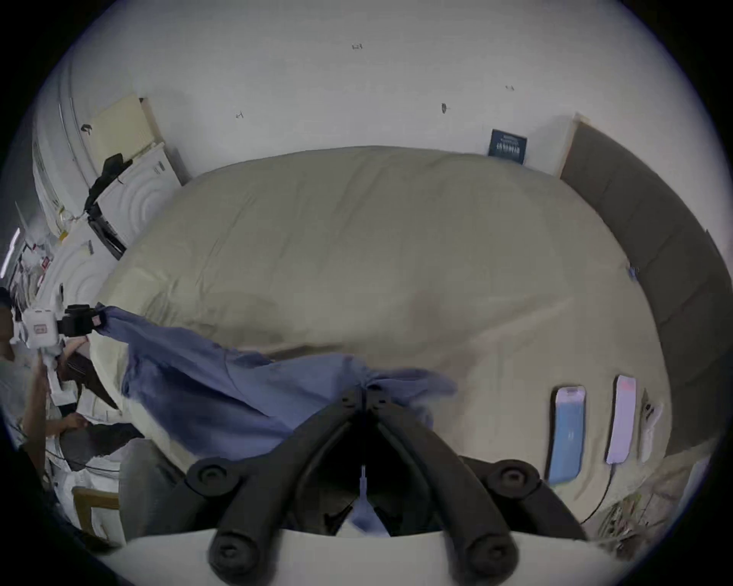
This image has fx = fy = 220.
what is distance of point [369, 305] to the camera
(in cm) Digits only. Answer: 34
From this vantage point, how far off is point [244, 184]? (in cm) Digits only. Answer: 69
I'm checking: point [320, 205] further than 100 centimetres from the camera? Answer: no
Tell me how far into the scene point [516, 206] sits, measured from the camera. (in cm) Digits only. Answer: 46
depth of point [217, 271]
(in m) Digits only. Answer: 0.41
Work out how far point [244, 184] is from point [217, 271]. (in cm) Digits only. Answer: 48
